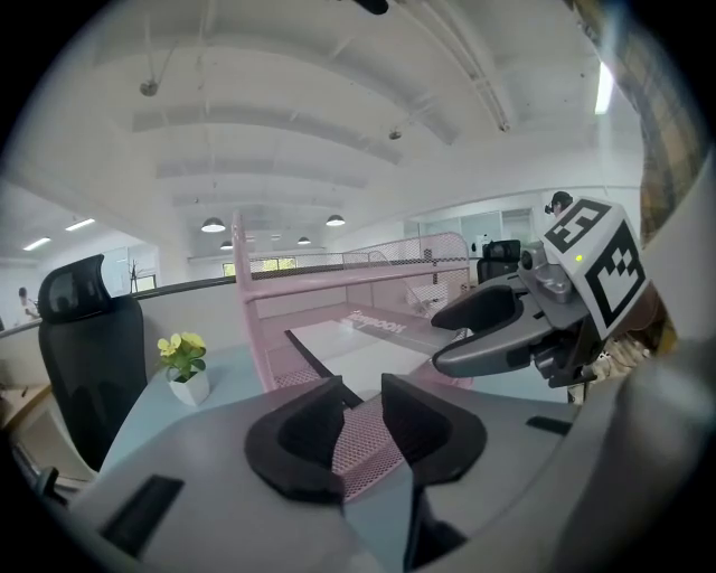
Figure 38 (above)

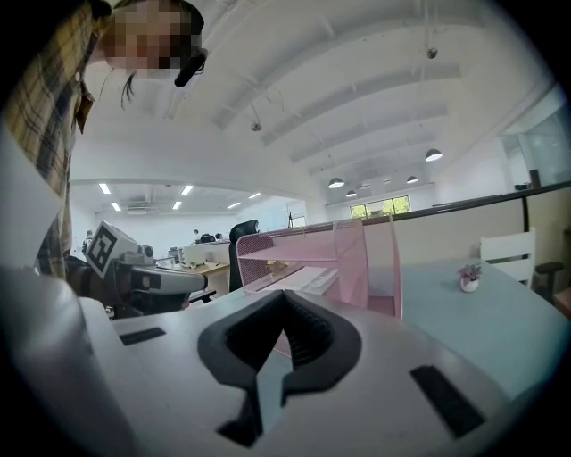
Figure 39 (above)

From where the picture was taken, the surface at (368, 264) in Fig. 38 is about 0.350 metres away.
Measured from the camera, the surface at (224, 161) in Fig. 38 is 2.379 metres away.
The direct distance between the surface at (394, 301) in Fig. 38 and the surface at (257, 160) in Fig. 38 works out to 4.242 metres.
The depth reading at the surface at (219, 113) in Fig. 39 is 2.192 metres.
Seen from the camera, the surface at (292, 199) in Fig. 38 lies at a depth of 4.229 metres.
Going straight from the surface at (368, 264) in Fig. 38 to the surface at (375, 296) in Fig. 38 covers 0.067 metres.
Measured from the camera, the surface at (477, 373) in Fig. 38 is 0.103 metres away.
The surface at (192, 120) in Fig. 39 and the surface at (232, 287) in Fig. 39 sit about 3.205 metres from each other.
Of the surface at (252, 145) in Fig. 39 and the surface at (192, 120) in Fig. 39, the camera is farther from the surface at (252, 145) in Fig. 39.
